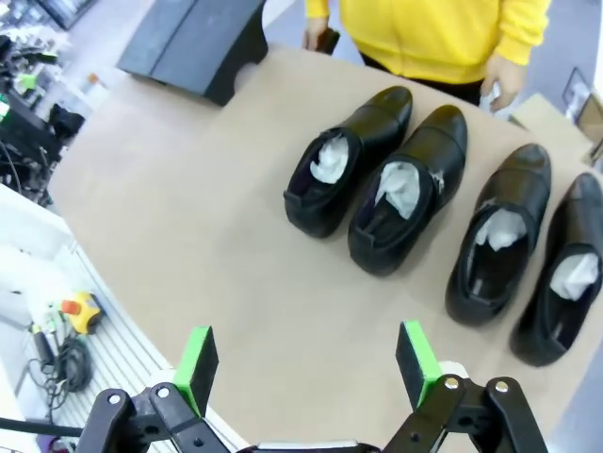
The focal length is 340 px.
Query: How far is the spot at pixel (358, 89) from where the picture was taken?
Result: Around 541 mm.
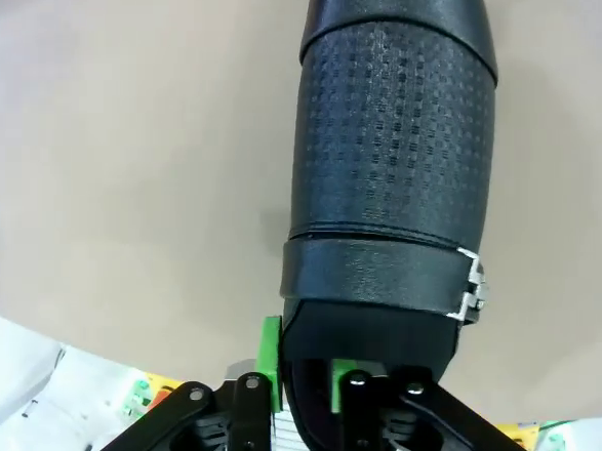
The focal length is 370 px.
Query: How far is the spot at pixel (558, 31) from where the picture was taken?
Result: Around 132 mm.
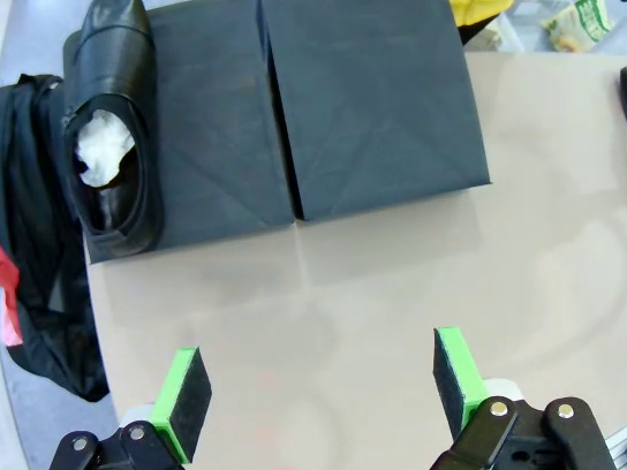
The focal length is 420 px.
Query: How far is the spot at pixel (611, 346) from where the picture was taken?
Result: Around 480 mm.
